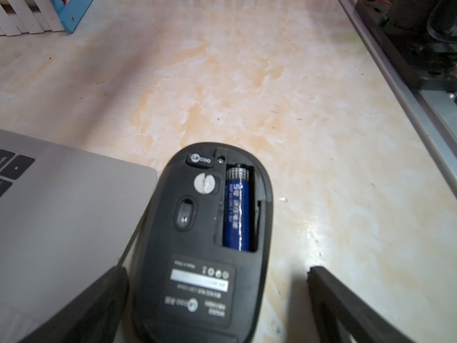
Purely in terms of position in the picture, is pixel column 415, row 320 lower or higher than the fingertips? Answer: Pixel column 415, row 320 is lower in the picture.
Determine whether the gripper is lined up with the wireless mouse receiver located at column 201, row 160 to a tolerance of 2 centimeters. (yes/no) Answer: no
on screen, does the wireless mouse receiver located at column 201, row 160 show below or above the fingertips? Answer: The wireless mouse receiver located at column 201, row 160 appears above the fingertips in the photo.
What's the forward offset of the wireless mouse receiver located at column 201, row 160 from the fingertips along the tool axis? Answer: I'd say 2.7 centimeters.
